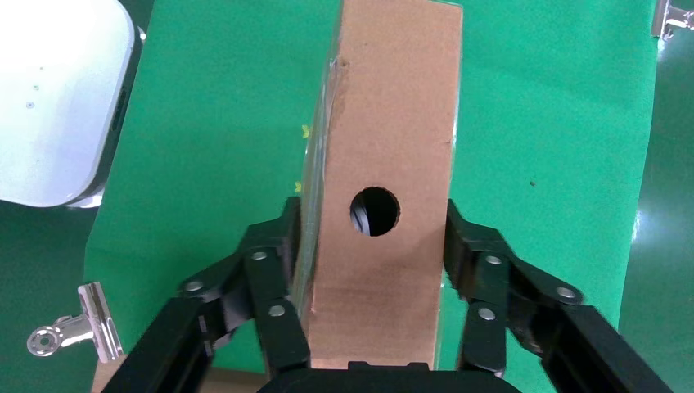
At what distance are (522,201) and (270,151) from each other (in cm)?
27.3

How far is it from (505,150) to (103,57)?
1.361ft

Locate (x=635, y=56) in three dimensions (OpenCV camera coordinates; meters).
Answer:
(0.334, -0.168, 0.412)

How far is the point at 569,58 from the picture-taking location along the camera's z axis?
1.312ft

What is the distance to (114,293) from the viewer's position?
1.099ft

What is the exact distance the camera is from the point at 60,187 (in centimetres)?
33.2

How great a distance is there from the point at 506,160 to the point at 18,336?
530 mm

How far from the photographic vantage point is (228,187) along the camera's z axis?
1.139 feet

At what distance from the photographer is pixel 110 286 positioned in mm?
335

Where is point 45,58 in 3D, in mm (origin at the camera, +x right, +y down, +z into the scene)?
(-284, -132, 330)

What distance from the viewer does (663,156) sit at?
42.6 cm

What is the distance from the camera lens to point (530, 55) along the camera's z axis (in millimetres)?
395

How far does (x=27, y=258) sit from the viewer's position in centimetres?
35.1

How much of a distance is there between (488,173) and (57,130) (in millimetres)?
428

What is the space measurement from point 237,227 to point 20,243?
21.9 cm

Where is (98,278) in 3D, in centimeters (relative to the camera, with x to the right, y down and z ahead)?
(-23.7, 7.4, 33.4)

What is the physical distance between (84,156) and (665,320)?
668 millimetres

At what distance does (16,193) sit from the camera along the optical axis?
1.078 ft
